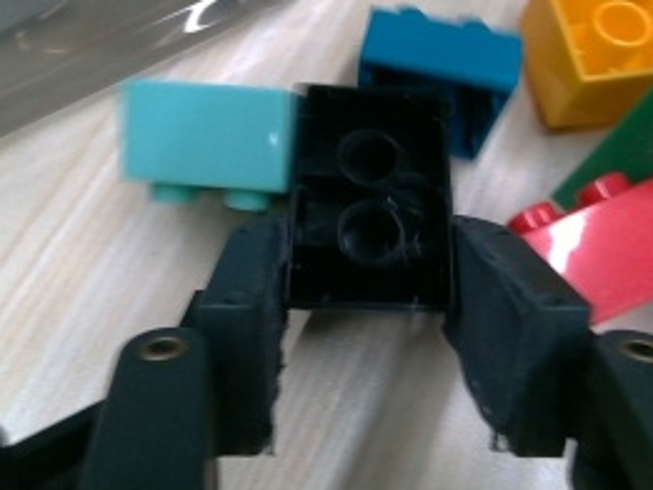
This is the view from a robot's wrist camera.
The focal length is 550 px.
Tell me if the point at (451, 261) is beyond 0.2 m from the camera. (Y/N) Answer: N.
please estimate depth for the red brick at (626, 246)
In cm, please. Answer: About 9.5 cm.
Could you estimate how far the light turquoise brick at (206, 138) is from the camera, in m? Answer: About 0.103 m.
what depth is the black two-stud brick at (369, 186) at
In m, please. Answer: About 0.095 m.
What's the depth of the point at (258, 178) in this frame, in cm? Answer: About 10.3 cm.
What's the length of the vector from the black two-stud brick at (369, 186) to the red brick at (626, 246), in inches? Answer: About 1.8 in.
